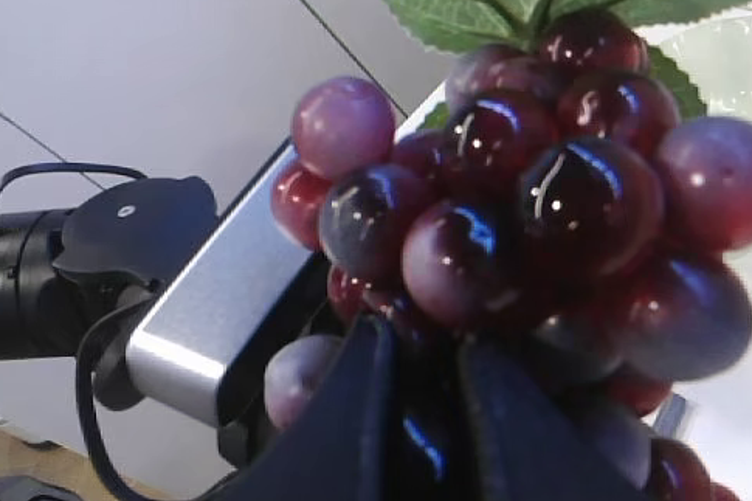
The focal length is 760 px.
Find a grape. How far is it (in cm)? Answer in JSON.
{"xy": [723, 171], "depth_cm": 10.3}
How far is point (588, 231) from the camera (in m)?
0.10
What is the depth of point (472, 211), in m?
0.10
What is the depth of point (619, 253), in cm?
10.0
